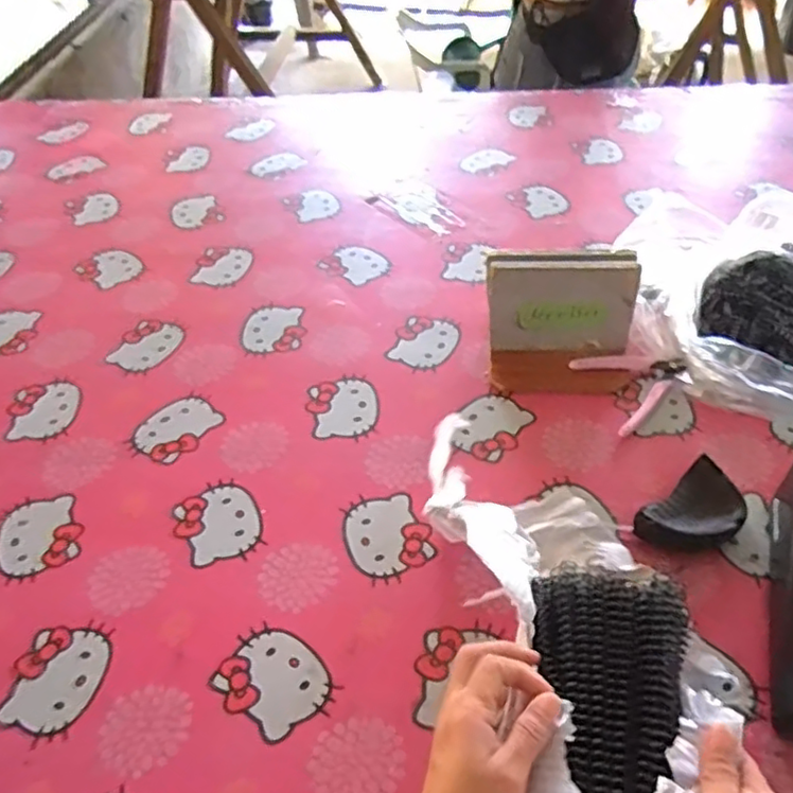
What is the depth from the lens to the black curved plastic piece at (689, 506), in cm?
58.7
